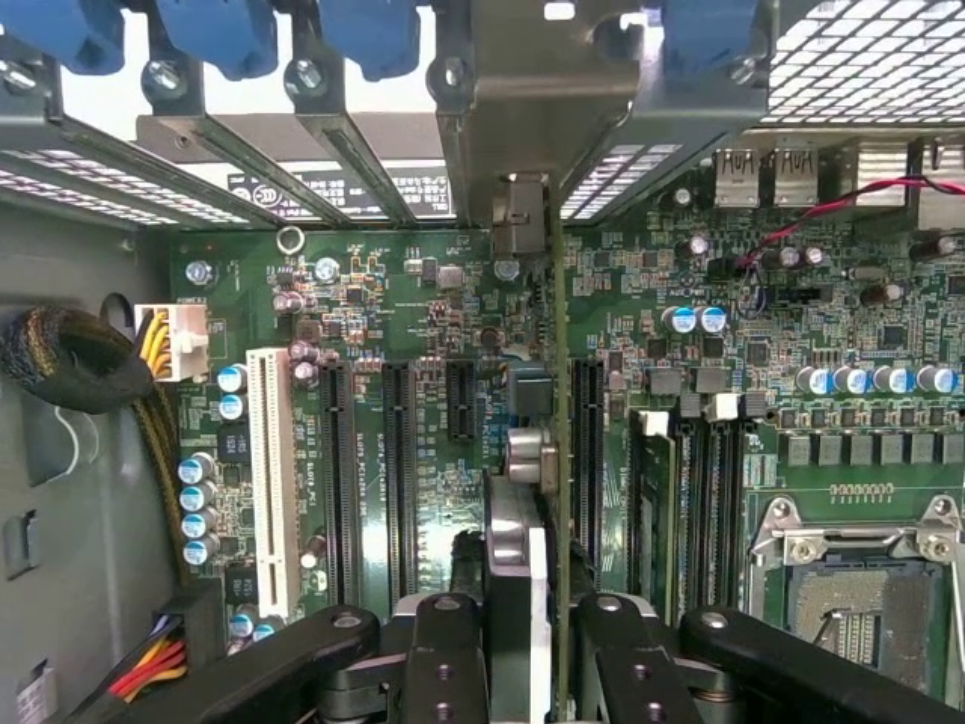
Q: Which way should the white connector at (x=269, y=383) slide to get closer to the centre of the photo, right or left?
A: right
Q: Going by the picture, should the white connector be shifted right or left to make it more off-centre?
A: left
